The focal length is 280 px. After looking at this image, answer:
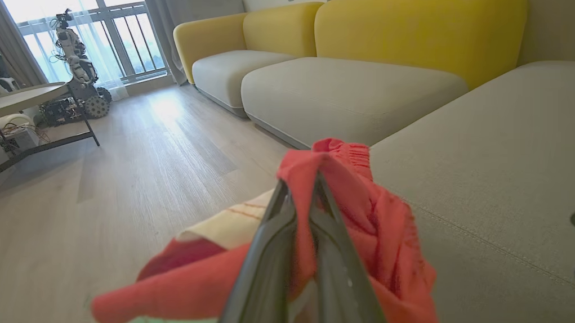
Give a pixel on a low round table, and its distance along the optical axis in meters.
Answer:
(1,102), 1.638 meters

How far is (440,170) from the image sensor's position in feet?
1.658

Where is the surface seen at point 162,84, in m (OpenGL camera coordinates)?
(-1.586, 0.982, -3.537)

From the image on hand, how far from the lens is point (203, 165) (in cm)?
153.8

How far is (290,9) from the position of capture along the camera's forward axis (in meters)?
2.040

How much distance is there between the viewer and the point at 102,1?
3.123m

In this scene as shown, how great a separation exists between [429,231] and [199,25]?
288.3 cm

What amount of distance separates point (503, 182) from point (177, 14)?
3.765m

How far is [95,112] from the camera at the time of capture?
9.157ft

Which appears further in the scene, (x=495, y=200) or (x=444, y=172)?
(x=444, y=172)

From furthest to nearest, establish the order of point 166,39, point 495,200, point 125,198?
point 166,39
point 125,198
point 495,200

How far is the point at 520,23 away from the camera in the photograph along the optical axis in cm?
98.8

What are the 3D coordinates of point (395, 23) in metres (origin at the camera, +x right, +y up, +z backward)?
(0.525, 0.677, -1.260)

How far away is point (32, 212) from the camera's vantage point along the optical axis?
4.673 feet

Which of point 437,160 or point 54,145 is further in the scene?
point 54,145

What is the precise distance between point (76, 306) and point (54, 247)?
40.9cm

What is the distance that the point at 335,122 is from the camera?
994mm

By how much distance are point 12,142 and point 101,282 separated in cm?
193.7
